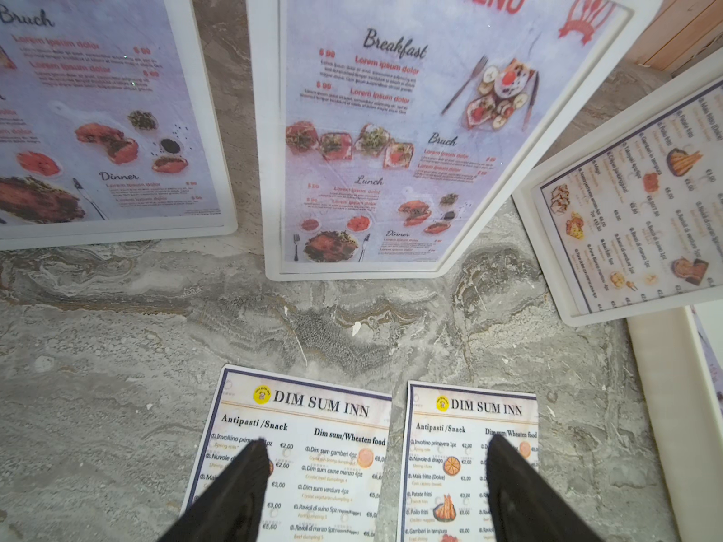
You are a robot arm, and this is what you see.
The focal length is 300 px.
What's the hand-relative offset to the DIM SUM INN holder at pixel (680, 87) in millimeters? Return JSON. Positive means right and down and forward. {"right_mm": 234, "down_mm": -105, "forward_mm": 207}
